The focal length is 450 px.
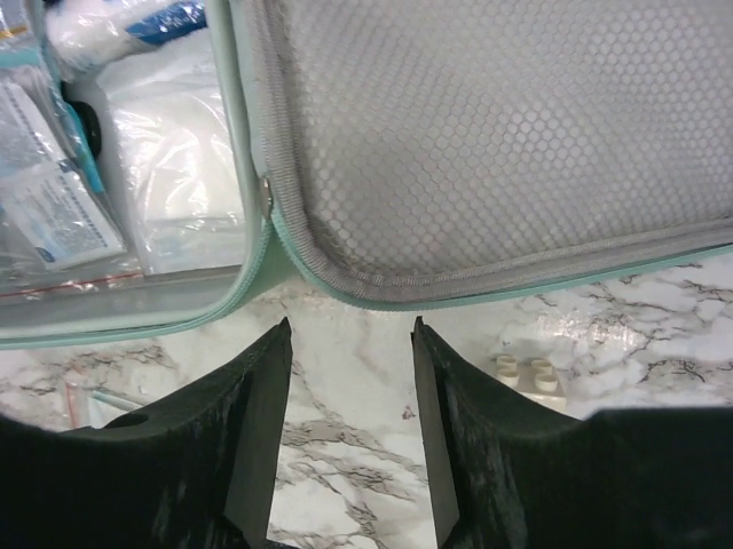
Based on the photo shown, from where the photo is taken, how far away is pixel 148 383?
0.281 meters

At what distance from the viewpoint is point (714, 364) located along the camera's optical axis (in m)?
0.200

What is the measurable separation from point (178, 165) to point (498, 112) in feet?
0.506

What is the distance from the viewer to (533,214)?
14.7cm

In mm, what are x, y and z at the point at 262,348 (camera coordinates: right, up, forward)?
(-29, -20, 123)

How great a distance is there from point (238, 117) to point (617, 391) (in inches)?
8.05

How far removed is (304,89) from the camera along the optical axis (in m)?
0.134

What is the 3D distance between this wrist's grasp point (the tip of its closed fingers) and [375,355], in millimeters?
93

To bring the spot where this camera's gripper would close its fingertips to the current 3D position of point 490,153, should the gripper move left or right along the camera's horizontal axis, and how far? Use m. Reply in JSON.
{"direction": "right", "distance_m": 0.044}

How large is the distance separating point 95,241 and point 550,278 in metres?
0.234

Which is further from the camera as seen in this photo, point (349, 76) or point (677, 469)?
point (349, 76)

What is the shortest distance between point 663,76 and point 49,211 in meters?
0.286

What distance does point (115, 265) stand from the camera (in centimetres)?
25.8

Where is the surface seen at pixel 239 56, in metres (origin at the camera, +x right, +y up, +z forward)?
(-0.038, 0.065, 0.132)

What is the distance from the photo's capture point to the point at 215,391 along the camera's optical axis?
0.092m

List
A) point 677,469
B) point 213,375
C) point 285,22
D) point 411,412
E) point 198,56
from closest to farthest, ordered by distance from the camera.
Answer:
point 677,469, point 213,375, point 285,22, point 198,56, point 411,412

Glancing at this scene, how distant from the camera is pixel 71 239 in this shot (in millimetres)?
245

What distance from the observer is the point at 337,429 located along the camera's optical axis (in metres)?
0.255

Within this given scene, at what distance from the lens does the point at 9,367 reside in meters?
0.308

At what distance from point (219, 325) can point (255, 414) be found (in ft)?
0.546

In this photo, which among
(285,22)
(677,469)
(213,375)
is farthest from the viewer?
(285,22)

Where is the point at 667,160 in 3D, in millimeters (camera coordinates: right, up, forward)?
(102, 40, 153)

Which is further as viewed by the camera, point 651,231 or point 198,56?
point 198,56

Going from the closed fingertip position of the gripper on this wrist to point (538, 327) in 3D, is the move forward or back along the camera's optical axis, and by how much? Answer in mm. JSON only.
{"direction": "forward", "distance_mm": 67}

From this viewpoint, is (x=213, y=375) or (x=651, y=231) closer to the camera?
(x=213, y=375)

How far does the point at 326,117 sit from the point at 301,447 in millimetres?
199

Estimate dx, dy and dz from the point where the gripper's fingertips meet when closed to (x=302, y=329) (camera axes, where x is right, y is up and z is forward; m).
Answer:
(-0.030, -0.009, 0.098)
